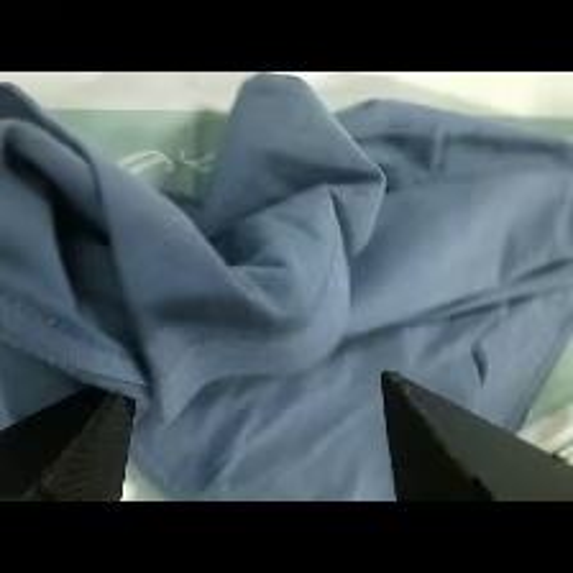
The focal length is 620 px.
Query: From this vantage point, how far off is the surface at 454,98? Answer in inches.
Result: That's 13.0 inches.
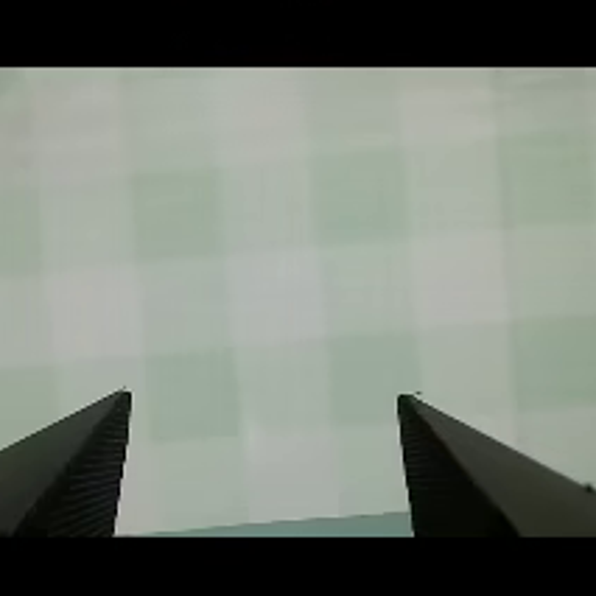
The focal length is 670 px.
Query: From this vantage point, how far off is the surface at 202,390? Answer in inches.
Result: That's 11.5 inches.
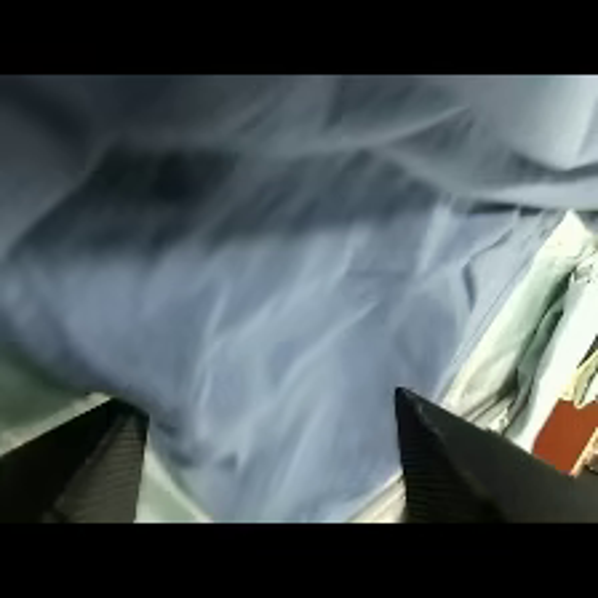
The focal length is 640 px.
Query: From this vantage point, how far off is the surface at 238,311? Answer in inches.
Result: That's 7.0 inches.
